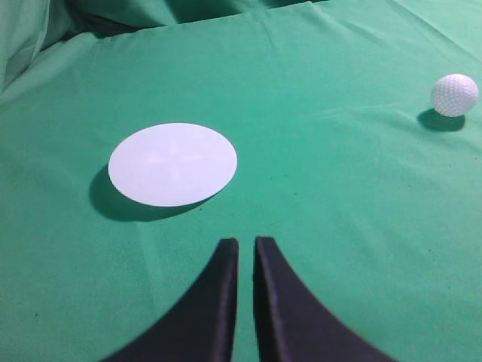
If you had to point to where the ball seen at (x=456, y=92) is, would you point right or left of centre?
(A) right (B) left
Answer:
A
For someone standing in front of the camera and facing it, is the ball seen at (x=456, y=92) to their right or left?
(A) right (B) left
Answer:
B
